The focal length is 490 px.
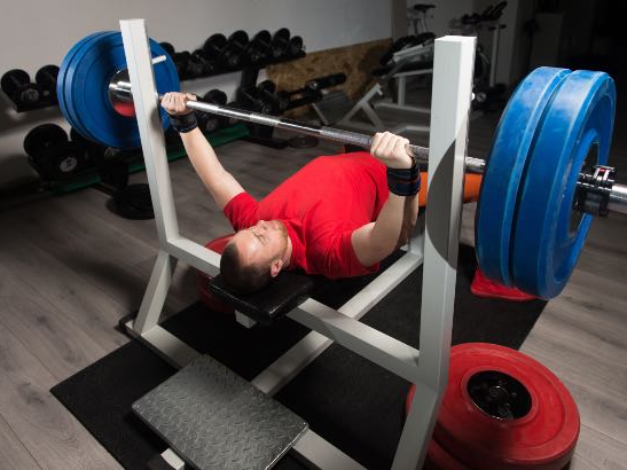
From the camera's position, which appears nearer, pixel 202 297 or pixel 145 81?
pixel 145 81

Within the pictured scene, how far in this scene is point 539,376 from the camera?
3.97ft

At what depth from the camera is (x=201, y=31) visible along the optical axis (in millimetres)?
3323

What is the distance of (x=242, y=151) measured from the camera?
10.8ft

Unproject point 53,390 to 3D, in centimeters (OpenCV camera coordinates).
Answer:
(-76, 46, 143)

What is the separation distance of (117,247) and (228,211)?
3.24ft

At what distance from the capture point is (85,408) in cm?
137

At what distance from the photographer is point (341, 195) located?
1417mm

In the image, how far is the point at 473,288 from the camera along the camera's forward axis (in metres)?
1.78

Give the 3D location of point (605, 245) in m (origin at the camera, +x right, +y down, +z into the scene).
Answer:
(1.24, 0.05, 2.07)

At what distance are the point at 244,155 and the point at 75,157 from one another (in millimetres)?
1030

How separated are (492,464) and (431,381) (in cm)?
22

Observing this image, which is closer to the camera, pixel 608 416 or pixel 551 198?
pixel 551 198

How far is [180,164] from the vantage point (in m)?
3.13

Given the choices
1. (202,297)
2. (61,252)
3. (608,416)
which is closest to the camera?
(608,416)

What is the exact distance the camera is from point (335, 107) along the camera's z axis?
405 centimetres

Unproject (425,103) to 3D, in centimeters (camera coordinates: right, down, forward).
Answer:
(102, -119, 443)

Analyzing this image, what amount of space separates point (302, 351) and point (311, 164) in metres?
0.60

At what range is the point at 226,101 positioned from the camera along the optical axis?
331 centimetres

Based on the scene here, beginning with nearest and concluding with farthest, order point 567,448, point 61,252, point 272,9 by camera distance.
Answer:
point 567,448
point 61,252
point 272,9

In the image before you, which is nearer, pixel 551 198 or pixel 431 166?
pixel 551 198

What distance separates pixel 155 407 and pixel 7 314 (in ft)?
2.90

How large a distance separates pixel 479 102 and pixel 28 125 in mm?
3217
